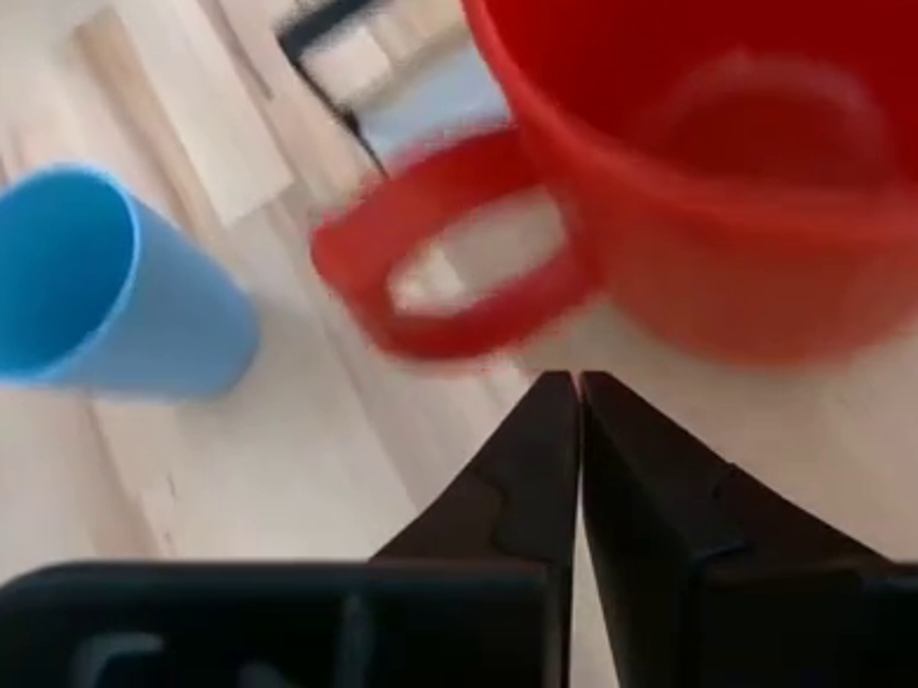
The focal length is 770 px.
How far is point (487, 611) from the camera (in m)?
0.036
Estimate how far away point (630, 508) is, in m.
0.078
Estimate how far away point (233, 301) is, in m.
0.330
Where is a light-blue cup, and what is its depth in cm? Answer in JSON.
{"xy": [88, 304], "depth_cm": 32.1}
